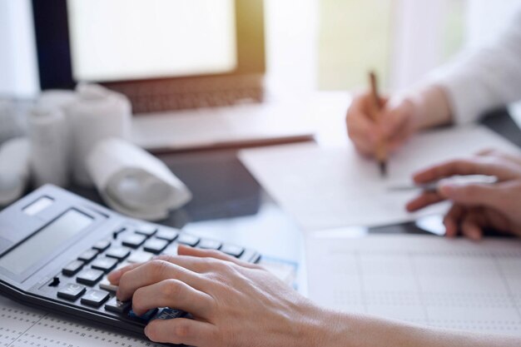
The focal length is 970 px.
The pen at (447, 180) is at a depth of 34.5 inches.
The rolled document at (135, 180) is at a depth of 32.2 inches.
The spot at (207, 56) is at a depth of 40.2 inches.
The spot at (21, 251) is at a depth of 27.0 inches.
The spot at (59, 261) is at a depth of 26.9 inches.
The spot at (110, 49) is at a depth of 39.1 inches.
